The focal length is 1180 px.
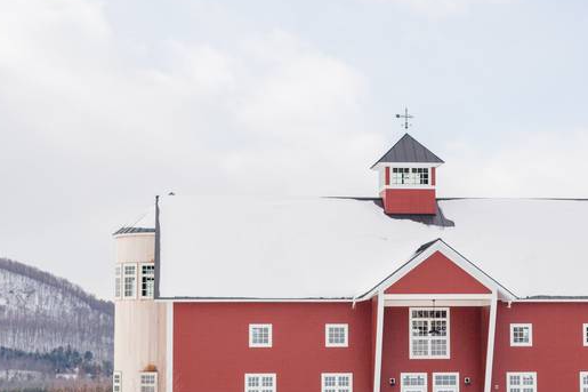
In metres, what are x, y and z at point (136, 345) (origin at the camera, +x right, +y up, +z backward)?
(-5.56, -5.30, -42.27)

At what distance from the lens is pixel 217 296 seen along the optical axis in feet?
128

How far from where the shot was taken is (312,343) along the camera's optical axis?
129ft

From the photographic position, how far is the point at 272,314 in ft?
129

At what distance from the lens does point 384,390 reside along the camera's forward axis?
39.3 metres

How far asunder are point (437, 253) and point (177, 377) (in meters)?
9.35

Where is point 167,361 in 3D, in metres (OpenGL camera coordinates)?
(-4.11, -5.38, -38.73)

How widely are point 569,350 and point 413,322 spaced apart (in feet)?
17.9

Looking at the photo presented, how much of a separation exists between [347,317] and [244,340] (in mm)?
3508

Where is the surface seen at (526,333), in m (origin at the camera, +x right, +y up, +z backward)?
(7.95, -4.69, -39.93)

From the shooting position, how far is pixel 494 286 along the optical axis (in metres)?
37.5

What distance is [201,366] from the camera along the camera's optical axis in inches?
1526

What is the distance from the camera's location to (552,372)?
39647 mm

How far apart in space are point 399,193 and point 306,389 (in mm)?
8739

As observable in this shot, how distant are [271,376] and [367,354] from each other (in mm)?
3275

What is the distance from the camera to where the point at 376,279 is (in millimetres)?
39666

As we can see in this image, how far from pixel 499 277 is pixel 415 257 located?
159 inches

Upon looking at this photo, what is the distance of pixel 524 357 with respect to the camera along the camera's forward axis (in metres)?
39.7
